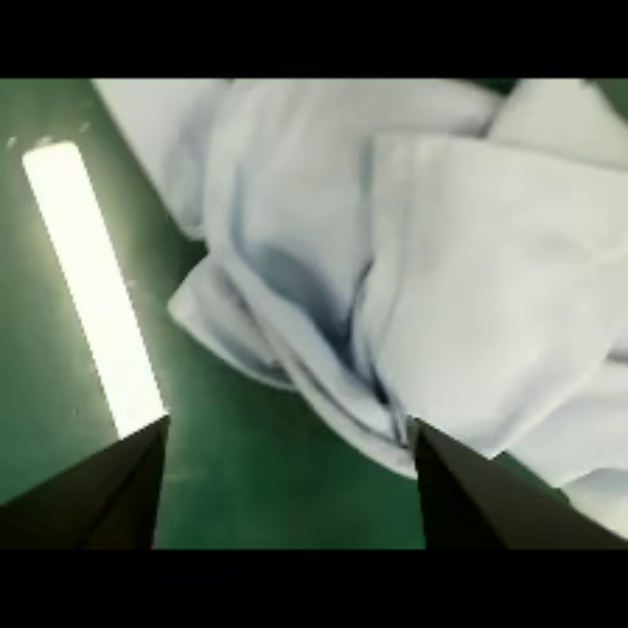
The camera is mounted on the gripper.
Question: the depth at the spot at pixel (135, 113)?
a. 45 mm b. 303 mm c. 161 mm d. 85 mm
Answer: b

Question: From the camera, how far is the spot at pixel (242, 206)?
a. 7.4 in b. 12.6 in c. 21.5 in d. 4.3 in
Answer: b

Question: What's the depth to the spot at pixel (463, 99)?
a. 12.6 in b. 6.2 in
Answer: a

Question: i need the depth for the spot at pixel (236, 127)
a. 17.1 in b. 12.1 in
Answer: b

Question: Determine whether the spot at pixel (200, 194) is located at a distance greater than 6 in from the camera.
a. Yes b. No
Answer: a

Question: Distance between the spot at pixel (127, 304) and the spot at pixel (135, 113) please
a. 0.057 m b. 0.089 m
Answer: b

